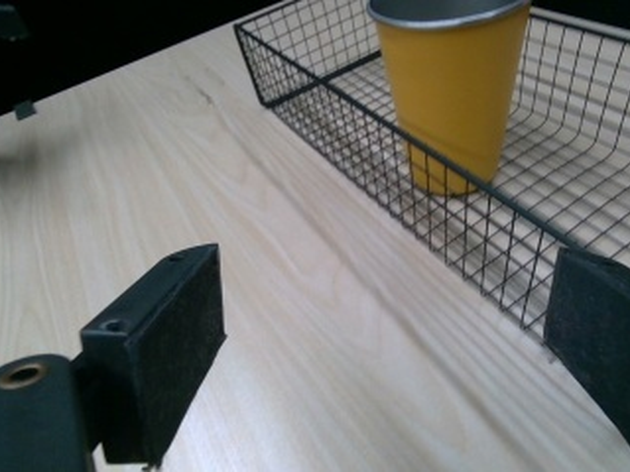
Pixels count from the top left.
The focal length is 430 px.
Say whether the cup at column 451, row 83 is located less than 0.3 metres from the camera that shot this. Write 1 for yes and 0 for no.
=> 1
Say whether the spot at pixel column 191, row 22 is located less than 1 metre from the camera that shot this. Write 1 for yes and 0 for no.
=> 1
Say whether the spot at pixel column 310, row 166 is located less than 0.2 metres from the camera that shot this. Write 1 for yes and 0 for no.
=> 0
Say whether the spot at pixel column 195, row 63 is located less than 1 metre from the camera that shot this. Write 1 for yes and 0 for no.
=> 1
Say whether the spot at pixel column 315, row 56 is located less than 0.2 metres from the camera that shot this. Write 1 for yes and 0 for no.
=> 0
